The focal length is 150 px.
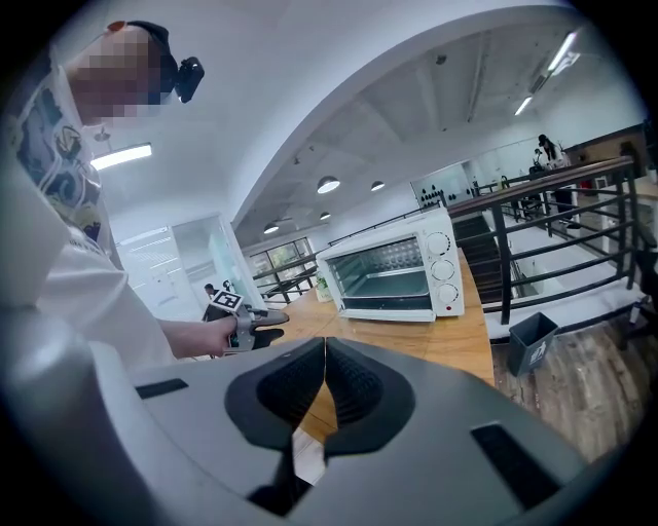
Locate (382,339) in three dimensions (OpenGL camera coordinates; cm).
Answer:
(15.6, -22.0, -38.9)

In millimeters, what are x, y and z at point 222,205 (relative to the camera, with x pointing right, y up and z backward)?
(-2030, 1060, -2598)

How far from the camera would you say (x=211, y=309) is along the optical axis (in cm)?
28.7

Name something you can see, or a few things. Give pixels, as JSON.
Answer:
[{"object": "small dark waste bin", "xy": [533, 341]}]

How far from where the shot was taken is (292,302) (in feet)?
3.298

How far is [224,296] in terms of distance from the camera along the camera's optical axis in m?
0.320

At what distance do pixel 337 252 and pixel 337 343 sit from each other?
40.1cm

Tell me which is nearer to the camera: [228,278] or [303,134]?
[303,134]

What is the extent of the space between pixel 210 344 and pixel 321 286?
583 millimetres

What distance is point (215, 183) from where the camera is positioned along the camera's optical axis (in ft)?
8.243

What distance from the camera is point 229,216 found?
8.842ft

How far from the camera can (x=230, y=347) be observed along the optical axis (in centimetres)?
24.5

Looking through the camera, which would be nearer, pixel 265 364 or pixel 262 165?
pixel 265 364

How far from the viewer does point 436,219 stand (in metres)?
0.287

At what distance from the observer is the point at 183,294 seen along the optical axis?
205.4 centimetres

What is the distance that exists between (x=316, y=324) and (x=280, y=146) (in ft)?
5.820

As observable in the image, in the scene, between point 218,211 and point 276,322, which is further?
point 218,211

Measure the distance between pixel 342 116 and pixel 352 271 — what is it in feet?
11.350
